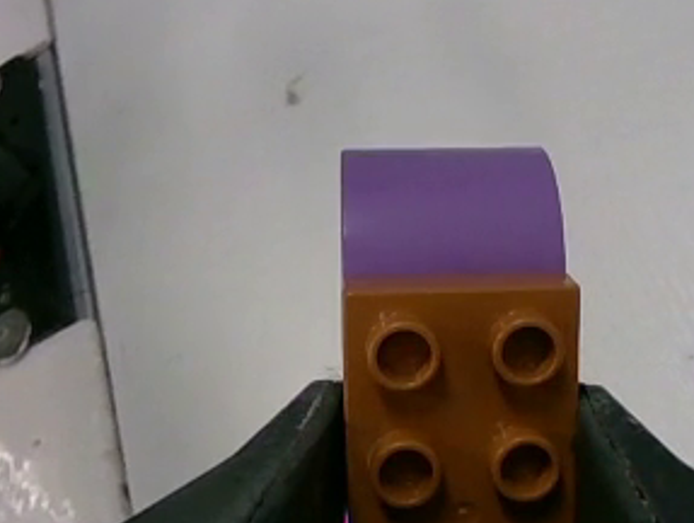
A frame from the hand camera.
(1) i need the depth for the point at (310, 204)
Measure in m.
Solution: 0.472 meters from the camera.
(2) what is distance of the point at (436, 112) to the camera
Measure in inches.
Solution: The depth is 18.0 inches.
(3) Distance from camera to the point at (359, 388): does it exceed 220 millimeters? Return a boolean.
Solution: false
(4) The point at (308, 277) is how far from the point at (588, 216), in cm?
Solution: My estimate is 13.7 centimeters.
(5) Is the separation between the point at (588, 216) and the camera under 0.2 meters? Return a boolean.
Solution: false
